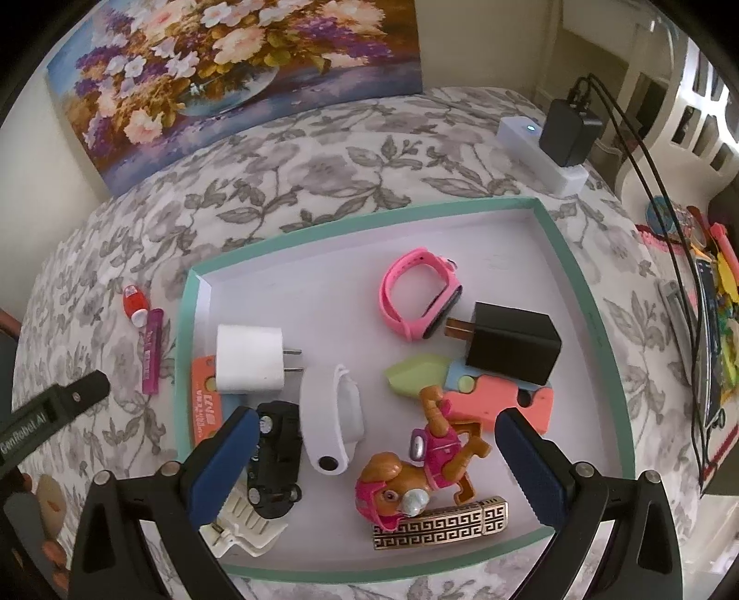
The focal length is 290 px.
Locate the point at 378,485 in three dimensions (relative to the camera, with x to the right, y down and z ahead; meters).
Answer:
(0.002, 0.078, 0.123)

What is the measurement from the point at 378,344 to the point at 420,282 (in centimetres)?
5.4

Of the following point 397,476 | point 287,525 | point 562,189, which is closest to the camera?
point 397,476

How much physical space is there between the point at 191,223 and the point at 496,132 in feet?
1.243

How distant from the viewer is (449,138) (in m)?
0.266

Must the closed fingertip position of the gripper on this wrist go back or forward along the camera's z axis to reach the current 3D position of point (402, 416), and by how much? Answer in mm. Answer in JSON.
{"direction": "forward", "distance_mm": 39}

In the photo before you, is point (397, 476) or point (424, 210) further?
point (424, 210)

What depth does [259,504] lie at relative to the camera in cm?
13.0

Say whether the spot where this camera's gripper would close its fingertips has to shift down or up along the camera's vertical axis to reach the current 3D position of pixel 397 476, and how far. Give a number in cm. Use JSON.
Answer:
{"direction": "down", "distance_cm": 3.8}

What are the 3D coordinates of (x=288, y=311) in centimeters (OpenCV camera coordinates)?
(-6.3, -1.0, 20.2)

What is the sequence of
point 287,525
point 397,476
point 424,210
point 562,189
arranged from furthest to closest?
point 562,189 > point 424,210 > point 287,525 > point 397,476

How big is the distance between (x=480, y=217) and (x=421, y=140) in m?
0.141

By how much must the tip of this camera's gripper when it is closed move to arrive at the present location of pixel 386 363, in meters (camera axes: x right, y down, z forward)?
(0.007, -0.012, 0.053)

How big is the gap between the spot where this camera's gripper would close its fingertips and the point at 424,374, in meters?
0.044

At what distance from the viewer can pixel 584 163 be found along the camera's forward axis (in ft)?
0.813

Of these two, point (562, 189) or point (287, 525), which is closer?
point (287, 525)

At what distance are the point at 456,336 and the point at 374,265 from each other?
0.277ft

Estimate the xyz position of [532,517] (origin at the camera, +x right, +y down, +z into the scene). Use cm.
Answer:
(10.5, 12.8, 13.5)

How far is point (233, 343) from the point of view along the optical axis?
0.503 feet

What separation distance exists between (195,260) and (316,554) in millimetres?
274

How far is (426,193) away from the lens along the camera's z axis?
23.5 cm

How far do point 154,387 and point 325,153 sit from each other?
29.2cm

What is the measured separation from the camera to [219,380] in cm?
14.2

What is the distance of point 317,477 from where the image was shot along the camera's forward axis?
0.159 m

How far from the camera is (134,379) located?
19.9cm

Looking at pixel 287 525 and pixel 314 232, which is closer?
pixel 287 525

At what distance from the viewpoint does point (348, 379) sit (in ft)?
0.558
